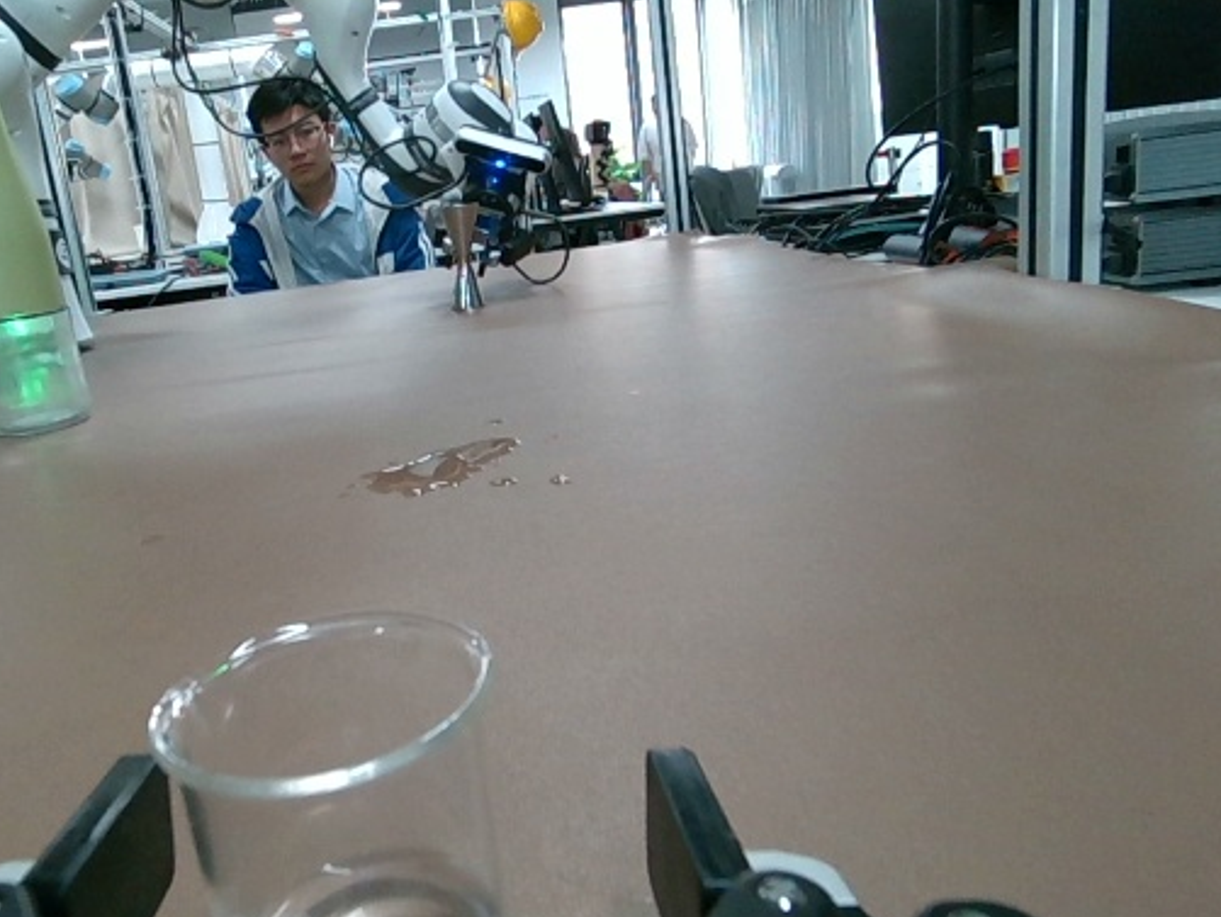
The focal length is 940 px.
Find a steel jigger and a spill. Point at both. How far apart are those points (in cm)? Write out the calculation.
Steel jigger: pixel (458, 212), depth ≈ 104.6 cm
Spill: pixel (448, 468), depth ≈ 46.2 cm
Difference in the image plane ≈ 26.0 cm
Depth difference = 104.6 - 46.2 = 58.4 cm
Total distance = √(difference in the image plane² + depth difference²) = √(26.0² + 58.4²) = 63.9 cm
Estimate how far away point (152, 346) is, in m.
1.141
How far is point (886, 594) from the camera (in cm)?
27.1
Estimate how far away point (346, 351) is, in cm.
89.1
